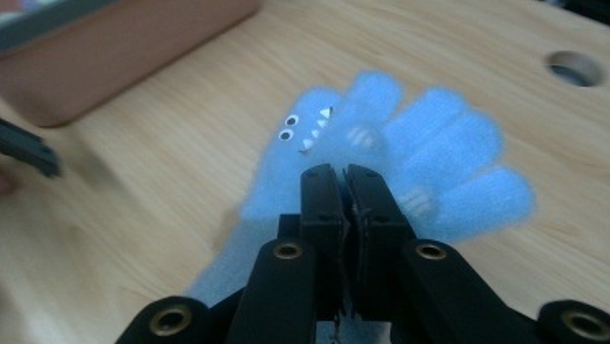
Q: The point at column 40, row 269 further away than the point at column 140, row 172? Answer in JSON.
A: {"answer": false}
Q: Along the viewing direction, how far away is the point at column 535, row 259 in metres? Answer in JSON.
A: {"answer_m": 0.221}
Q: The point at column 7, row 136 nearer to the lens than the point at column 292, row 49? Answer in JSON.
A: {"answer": true}
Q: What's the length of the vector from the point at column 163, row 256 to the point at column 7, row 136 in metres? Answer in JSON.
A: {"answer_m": 0.108}
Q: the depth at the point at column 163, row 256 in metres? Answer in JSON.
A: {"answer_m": 0.222}
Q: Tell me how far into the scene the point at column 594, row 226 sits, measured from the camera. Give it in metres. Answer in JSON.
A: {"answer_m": 0.234}
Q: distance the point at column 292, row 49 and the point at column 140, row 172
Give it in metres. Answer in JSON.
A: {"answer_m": 0.178}
